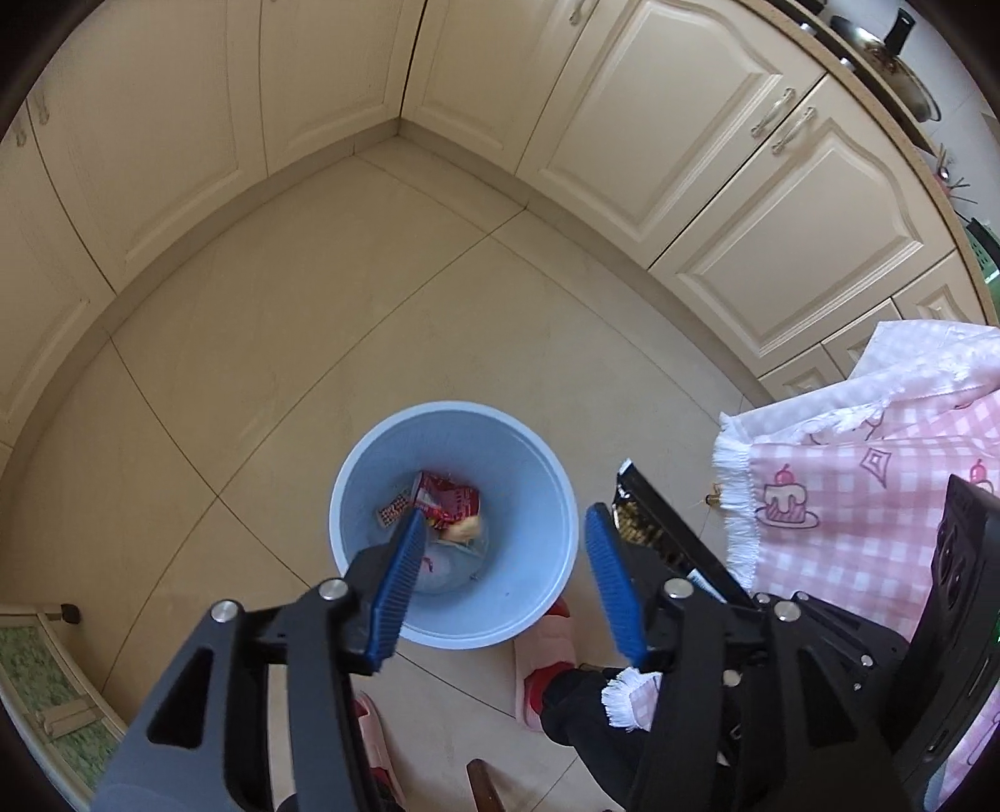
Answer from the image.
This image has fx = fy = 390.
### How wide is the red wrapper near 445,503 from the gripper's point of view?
10.0 centimetres.

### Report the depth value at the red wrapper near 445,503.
54.5 centimetres.

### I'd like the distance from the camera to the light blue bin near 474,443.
44.8 centimetres.

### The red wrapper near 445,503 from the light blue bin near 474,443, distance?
14.3 centimetres.

